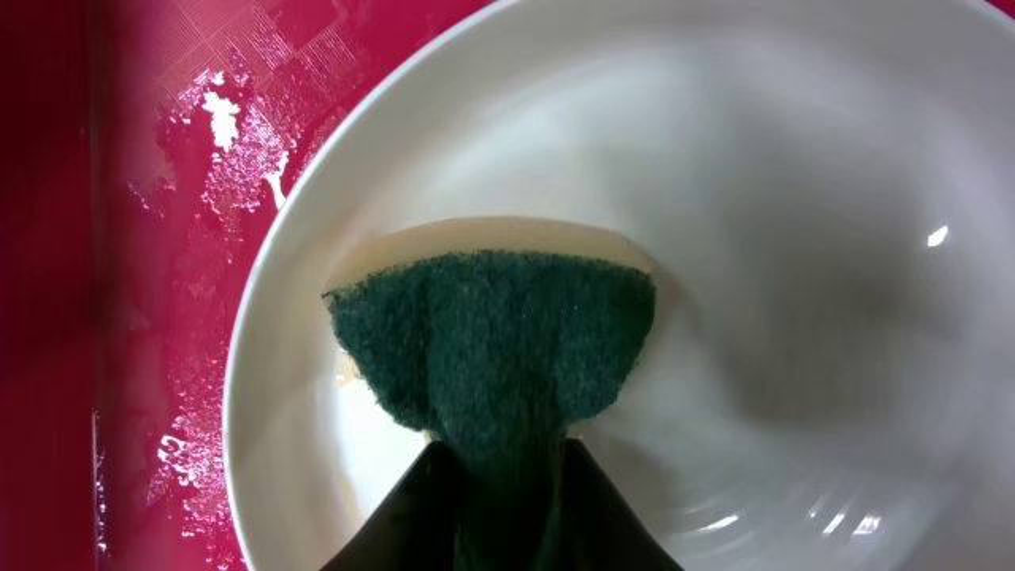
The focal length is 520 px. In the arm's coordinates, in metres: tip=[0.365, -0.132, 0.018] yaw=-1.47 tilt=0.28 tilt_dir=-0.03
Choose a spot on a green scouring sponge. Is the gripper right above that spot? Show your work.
Green scouring sponge: pixel (492, 310)
Where the gripper would land: (503, 469)
Error right in the picture ≈ -0.002 m
Error up in the picture ≈ 0.031 m
Picture right, in the arm's axes = (cos(yaw), sin(yaw)) = (cos(-1.47), sin(-1.47)) = (0.101, -0.995)
Picture up, in the arm's axes = (-sin(yaw), cos(yaw)) = (0.995, 0.101)
Move = error right * picture right + error up * picture up = -0.002 * (0.101, -0.995) + 0.031 * (0.995, 0.101) = (0.031, 0.005) m
New position = tip + move = (0.365, -0.132) + (0.031, 0.005) = (0.396, -0.127) m
Length of the move = sqrt(0.031^2 + 0.005^2) = 0.031 m
Lined up (within 0.02 m)? 0.031 >= 0.02, so no
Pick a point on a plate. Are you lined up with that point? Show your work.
Plate: pixel (773, 134)
Where the gripper would land: (503, 469)
Error right in the picture ≈ 0.054 m
Error up in the picture ≈ 0.062 m
Picture right, in the arm's axes = (cos(yaw), sin(yaw)) = (cos(-1.47), sin(-1.47)) = (0.101, -0.995)
Picture up, in the arm's axes = (-sin(yaw), cos(yaw)) = (0.995, 0.101)
Move = error right * picture right + error up * picture up = 0.054 * (0.101, -0.995) + 0.062 * (0.995, 0.101) = (0.067, -0.047) m
New position = tip + move = (0.365, -0.132) + (0.067, -0.047) = (0.432, -0.179) m
Length of the move = sqrt(0.067^2 + (-0.047)^2) = 0.082 m
Lined up (within 0.02 m)? 0.082 >= 0.02, so no
